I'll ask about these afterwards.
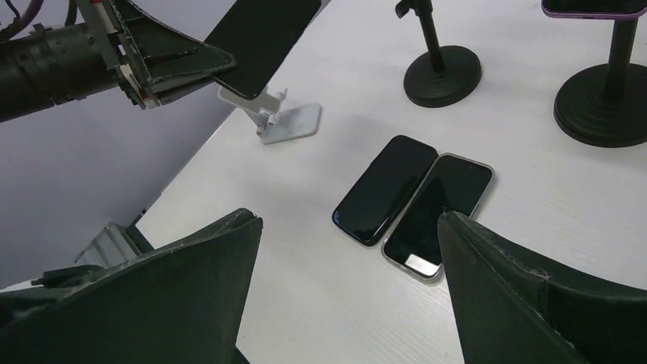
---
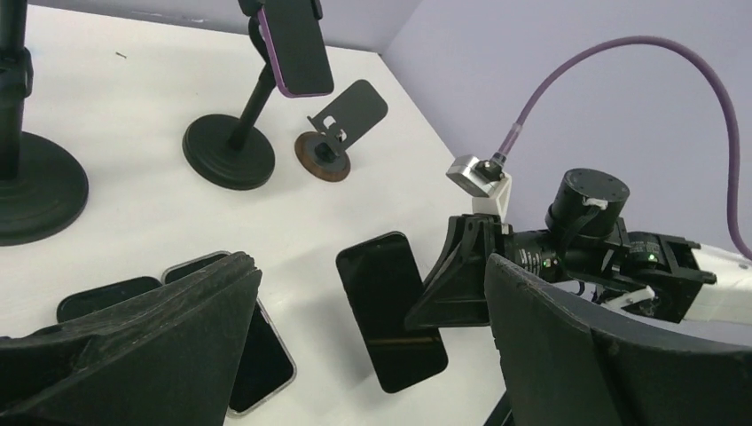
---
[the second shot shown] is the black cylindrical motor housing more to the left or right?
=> right
